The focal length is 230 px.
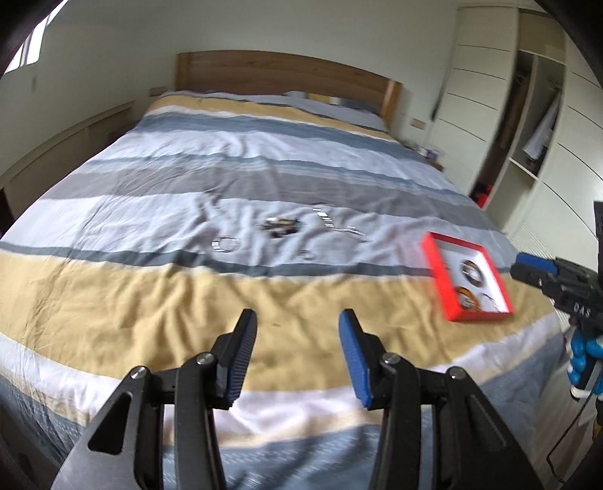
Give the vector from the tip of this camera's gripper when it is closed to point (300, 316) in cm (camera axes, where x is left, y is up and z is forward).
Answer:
(-0.3, -4.5, 16.2)

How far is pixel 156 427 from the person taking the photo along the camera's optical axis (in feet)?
0.16

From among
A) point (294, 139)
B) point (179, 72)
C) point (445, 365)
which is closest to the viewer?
point (445, 365)

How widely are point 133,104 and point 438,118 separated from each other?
111.06 inches

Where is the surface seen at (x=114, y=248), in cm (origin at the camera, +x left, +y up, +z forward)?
(30.7, 0.8, 29.7)

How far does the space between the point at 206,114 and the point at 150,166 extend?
0.76 metres

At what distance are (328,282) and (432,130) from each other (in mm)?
2282

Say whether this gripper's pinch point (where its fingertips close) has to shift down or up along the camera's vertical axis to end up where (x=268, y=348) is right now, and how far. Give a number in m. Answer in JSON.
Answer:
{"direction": "down", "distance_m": 0.073}

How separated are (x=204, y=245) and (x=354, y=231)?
288mm

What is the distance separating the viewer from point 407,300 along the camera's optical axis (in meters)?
0.35

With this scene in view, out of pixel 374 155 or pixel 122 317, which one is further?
pixel 374 155

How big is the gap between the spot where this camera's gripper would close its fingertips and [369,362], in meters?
0.06

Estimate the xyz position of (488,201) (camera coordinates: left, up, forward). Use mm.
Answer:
(-1453, 401, 1296)

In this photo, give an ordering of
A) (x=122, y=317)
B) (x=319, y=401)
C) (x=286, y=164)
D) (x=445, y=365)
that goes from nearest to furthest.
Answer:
(x=319, y=401) → (x=122, y=317) → (x=445, y=365) → (x=286, y=164)

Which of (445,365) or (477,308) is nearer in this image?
(445,365)

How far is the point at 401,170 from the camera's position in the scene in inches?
32.99

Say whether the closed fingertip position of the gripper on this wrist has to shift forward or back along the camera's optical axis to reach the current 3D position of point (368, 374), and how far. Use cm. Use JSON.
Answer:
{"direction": "back", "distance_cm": 5.9}

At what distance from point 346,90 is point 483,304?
1.82 metres

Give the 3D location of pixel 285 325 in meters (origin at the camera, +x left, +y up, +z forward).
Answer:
(0.015, -0.088, 0.274)

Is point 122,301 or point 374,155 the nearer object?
point 122,301

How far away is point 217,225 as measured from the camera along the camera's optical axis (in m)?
0.39

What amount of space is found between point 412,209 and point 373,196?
12.3 cm

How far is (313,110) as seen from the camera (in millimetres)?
1358

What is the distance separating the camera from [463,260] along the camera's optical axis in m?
0.46

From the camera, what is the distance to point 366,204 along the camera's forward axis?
0.56 meters

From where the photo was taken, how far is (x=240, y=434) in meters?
0.17

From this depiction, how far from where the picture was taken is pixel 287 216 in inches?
17.74
